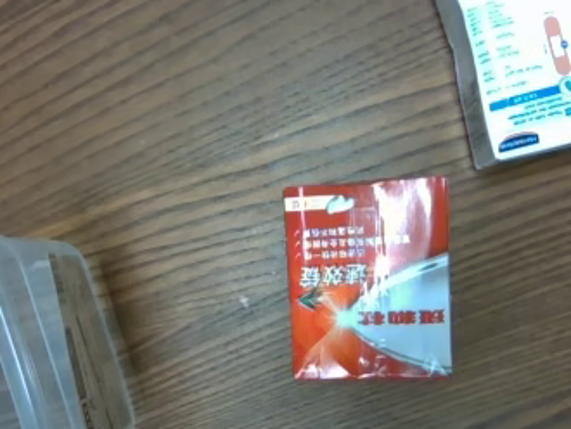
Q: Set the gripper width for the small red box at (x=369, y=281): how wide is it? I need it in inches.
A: around 2.7 inches
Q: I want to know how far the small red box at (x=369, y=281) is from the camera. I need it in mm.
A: around 244 millimeters
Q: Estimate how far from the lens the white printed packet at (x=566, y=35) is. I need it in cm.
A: around 21.9 centimeters
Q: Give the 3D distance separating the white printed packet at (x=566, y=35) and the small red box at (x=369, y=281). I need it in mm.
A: around 124 millimeters
